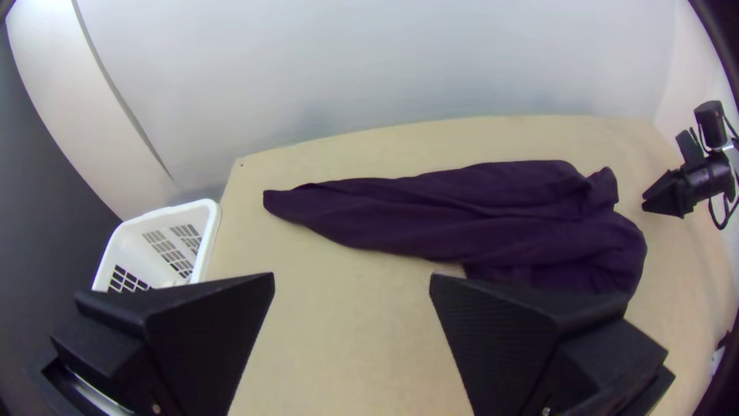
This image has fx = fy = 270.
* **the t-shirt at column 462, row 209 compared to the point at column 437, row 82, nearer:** the t-shirt at column 462, row 209
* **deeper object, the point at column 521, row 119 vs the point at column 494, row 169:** the point at column 521, row 119
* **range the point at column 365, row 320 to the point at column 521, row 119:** 49 centimetres
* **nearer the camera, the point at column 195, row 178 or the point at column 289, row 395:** the point at column 289, row 395
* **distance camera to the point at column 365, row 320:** 28 centimetres
